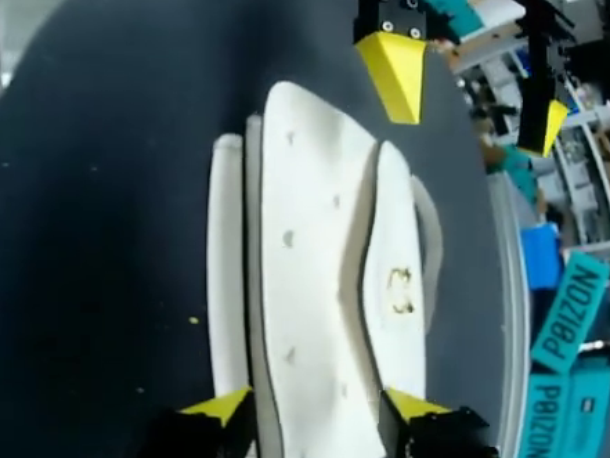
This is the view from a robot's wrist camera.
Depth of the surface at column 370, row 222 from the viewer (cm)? 15.2 cm
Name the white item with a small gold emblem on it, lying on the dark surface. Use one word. bag
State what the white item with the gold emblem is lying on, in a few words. a dark tabletop
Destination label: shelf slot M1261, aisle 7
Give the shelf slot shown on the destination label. M1261
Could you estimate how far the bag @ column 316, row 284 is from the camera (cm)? 12.4 cm
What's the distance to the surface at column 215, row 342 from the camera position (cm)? 13.5 cm
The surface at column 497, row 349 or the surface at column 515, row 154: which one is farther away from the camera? the surface at column 515, row 154
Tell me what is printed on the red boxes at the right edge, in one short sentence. The boxes at the right edge are teal, not red, and they say POIZON.
